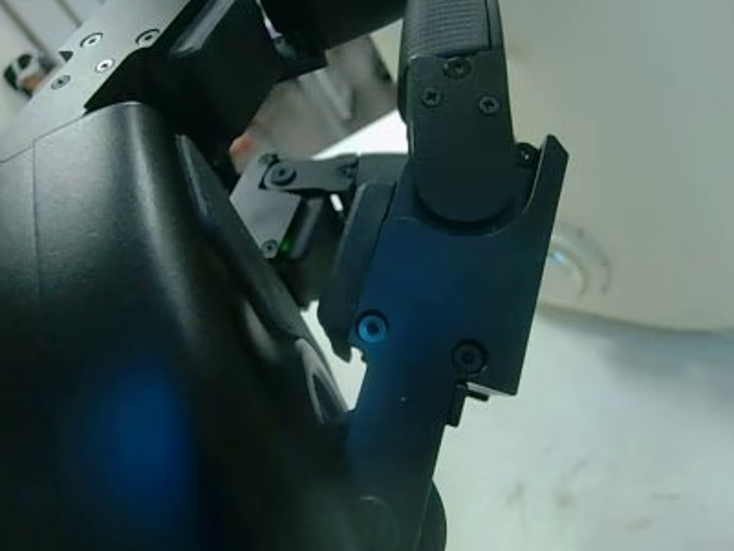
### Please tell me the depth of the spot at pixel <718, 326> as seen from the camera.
0.187 metres

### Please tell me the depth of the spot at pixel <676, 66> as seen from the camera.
0.141 metres

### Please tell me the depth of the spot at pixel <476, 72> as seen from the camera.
0.079 metres

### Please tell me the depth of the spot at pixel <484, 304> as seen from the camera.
0.076 metres

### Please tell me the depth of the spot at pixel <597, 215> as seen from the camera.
0.179 metres

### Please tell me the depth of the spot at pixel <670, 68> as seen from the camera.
0.142 metres

